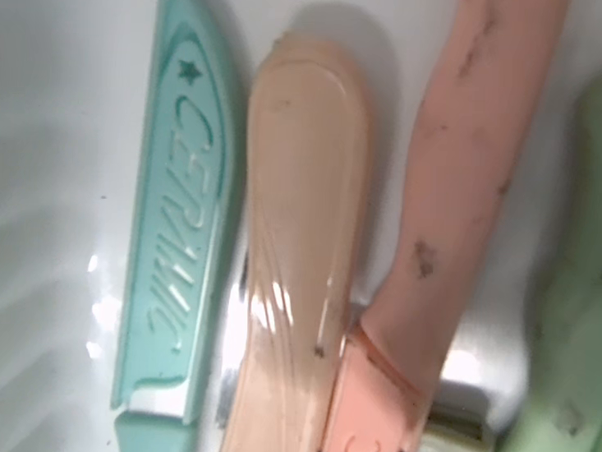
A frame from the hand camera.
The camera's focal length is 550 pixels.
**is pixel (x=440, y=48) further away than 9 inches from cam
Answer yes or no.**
no

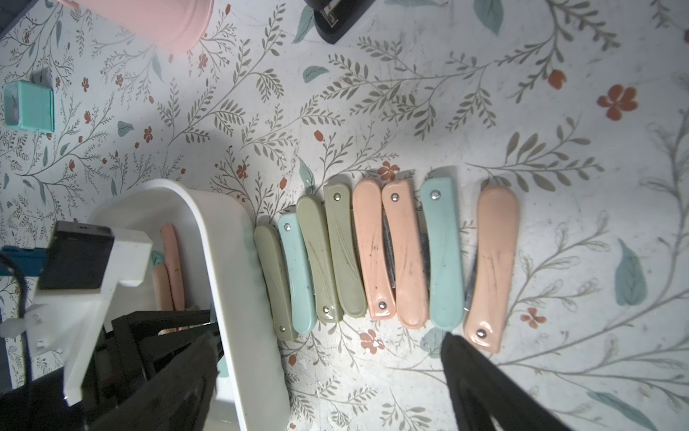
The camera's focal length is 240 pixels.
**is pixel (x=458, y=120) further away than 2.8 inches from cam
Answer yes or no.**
yes

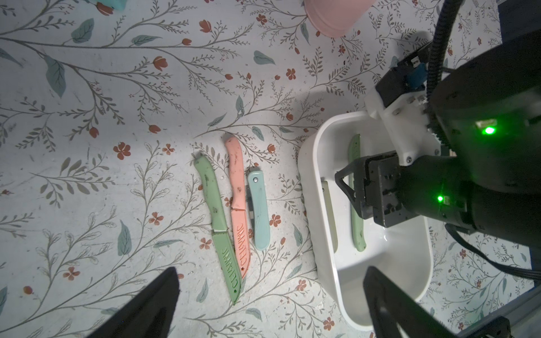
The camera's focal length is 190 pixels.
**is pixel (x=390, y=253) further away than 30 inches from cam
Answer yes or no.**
no

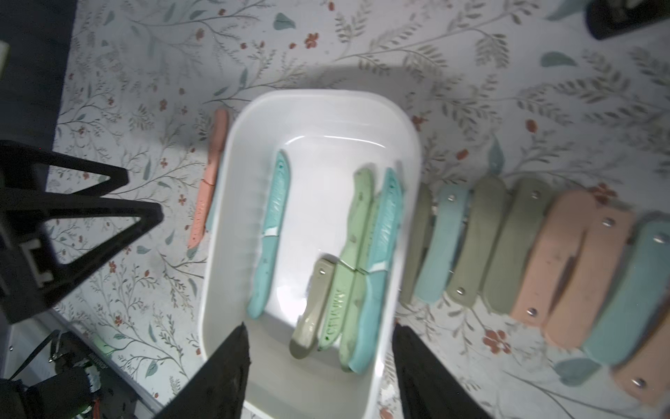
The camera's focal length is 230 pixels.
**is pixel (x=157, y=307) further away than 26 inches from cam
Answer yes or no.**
no

